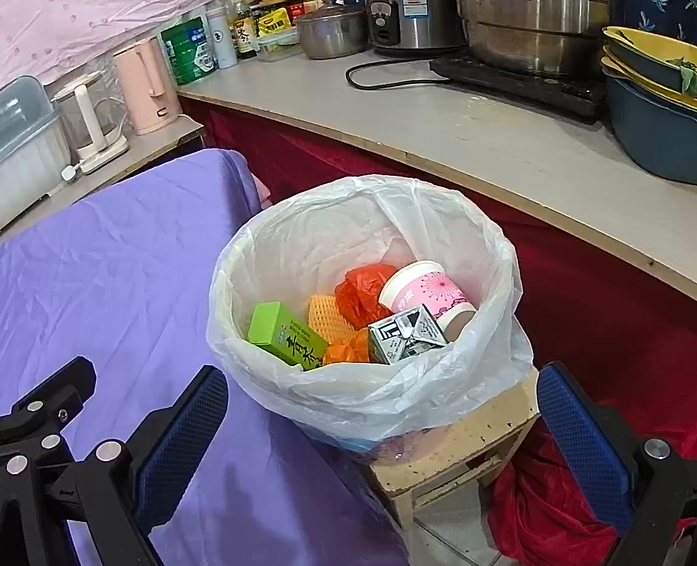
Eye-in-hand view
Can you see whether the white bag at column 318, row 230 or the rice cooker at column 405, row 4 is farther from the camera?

The rice cooker.

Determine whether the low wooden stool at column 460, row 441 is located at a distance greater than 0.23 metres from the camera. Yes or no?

Yes.

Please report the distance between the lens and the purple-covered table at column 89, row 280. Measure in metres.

Around 0.403 metres.

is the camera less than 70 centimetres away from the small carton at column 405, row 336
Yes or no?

Yes.

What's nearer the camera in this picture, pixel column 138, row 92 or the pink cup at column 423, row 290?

The pink cup at column 423, row 290.

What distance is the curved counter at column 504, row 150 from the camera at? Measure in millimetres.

Around 381 millimetres.

